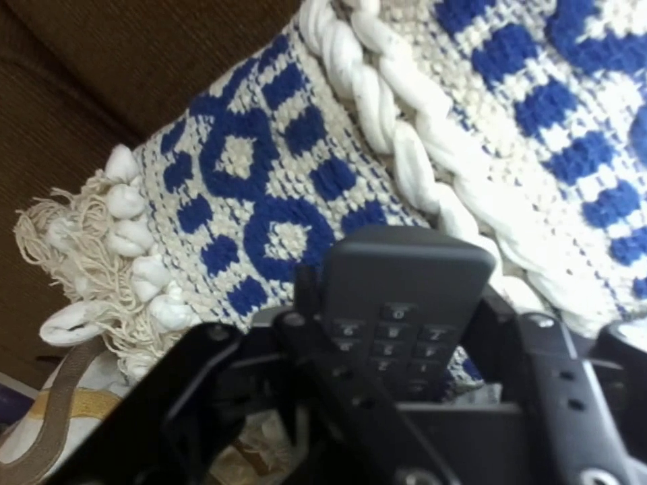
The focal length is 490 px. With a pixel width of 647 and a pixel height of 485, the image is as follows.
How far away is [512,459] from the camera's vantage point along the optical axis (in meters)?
0.086

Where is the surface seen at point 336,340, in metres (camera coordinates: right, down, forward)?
(0.004, 0.029, 0.148)

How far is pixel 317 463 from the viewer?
8.3 cm

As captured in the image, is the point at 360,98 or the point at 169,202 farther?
the point at 169,202

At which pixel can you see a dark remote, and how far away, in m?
(408, 273), 0.135 m

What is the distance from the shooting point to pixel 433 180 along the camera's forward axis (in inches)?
6.96

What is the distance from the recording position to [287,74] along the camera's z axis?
197mm

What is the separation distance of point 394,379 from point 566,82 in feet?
0.361

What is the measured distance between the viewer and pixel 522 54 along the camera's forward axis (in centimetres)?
16.4

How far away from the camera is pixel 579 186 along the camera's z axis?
0.583 feet

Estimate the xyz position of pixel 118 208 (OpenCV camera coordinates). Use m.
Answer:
(-0.095, -0.016, 0.224)

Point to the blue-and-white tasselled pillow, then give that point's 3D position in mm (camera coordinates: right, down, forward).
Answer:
[288, 182], at (-15, -25, 201)

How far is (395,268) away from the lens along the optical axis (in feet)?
0.440

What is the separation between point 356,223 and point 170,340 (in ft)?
0.362

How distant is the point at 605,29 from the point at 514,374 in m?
0.113

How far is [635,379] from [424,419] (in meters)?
0.054

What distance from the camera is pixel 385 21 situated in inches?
6.94

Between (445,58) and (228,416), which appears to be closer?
(228,416)

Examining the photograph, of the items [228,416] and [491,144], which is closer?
[228,416]
